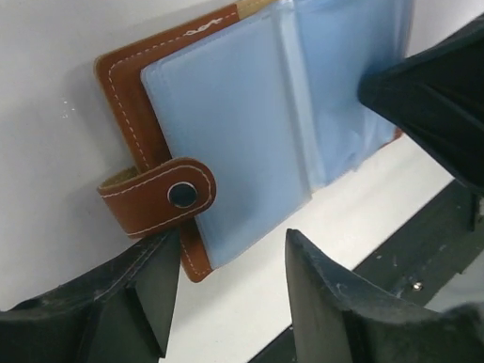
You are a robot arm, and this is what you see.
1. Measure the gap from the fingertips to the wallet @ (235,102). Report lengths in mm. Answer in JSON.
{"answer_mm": 52}
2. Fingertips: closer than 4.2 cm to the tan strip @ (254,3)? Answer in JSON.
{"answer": false}
